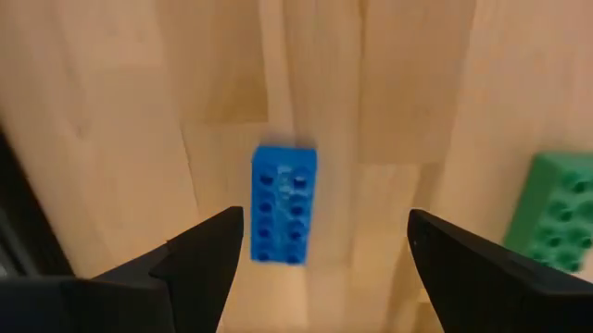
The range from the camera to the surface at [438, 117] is 15 centimetres.
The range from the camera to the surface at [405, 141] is 15 centimetres.
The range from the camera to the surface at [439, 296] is 9 centimetres.
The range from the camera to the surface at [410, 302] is 20 centimetres.
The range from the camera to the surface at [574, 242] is 16 centimetres.
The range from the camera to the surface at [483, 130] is 15 centimetres.
